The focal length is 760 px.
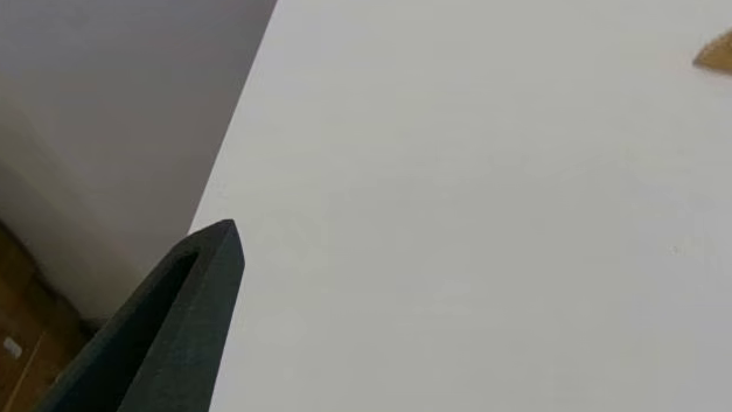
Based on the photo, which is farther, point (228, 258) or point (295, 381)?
point (295, 381)

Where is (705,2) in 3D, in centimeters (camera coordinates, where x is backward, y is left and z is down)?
(-57.4, -26.7, -16.1)

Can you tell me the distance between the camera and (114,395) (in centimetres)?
9.3

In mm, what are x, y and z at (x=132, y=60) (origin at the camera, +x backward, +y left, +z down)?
(-889, 250, -157)

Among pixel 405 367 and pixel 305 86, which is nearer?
pixel 405 367

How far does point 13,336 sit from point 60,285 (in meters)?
0.105

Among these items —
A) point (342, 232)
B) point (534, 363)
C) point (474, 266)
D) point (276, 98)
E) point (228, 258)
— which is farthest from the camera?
point (276, 98)

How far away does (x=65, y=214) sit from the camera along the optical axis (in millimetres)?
1102

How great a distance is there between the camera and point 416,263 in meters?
0.455

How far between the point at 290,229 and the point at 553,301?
18.1cm

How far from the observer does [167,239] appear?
1.110 metres

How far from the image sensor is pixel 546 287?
0.418 m

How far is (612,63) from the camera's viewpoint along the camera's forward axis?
21.51 inches

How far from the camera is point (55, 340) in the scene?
4.060 feet

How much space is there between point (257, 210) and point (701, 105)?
1.012 ft

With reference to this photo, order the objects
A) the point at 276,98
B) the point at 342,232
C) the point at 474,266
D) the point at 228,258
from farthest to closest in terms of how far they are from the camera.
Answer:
1. the point at 276,98
2. the point at 342,232
3. the point at 474,266
4. the point at 228,258

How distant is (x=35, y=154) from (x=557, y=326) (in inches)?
32.32

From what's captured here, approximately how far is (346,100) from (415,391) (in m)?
0.263

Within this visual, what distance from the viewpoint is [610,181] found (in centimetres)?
46.5

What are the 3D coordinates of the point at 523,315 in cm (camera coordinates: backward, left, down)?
(-40.9, -8.8, 6.1)

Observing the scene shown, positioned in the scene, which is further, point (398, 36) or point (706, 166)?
point (398, 36)

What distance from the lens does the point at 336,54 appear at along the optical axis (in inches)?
24.92

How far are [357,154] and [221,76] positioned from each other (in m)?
0.397
